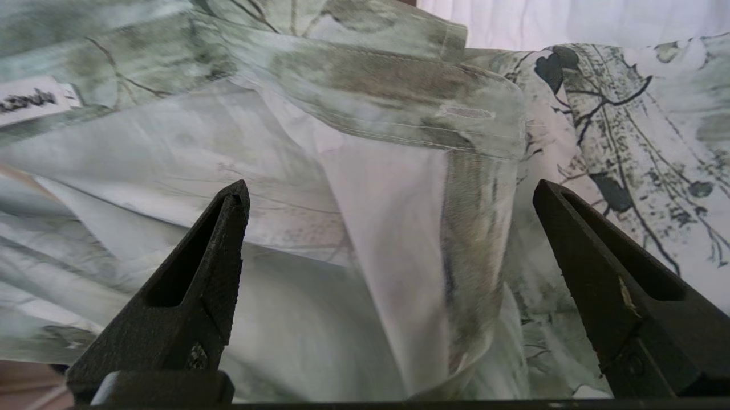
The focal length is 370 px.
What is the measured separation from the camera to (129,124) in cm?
17.5

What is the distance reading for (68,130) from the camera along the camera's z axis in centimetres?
17.5

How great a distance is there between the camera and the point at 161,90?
17.4cm

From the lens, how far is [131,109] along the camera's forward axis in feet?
0.576

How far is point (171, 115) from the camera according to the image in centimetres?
17.4

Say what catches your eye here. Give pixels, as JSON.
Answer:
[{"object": "collar label", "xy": [35, 97]}]

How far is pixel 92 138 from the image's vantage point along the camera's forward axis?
0.571 feet
